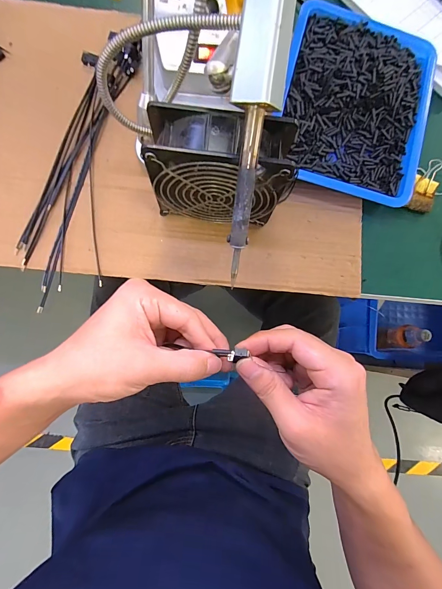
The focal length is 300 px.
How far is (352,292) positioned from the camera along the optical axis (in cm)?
34.7

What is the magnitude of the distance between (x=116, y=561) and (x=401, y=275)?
0.430 m

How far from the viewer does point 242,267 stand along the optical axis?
1.127 ft

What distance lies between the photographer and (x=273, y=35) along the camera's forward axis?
7.20 inches

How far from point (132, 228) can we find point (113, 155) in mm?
91

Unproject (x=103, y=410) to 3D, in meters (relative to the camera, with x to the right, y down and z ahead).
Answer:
(-0.182, 0.180, 0.465)

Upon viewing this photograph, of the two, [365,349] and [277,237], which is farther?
[365,349]

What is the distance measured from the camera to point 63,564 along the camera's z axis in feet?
0.775

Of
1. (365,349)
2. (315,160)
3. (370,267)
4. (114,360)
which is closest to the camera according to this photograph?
(114,360)

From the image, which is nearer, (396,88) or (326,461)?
(326,461)

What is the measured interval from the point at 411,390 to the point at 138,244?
0.617 m

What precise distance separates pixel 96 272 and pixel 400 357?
0.977 m

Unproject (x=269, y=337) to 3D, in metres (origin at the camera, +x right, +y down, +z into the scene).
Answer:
(0.037, 0.033, 0.232)

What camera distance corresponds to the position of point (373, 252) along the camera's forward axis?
1.278ft

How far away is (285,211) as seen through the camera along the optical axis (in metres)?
0.356

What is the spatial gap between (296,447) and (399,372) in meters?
0.591

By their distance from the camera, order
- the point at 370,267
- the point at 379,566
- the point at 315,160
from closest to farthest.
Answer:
the point at 379,566
the point at 315,160
the point at 370,267

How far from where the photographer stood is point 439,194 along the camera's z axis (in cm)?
37.1

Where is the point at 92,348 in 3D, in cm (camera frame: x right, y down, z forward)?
(-8.7, 3.7, 20.5)

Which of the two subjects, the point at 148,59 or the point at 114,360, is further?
the point at 148,59

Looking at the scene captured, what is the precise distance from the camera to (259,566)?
0.917ft

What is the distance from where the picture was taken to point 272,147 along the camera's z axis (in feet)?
0.834

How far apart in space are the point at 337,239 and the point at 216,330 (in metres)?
0.194
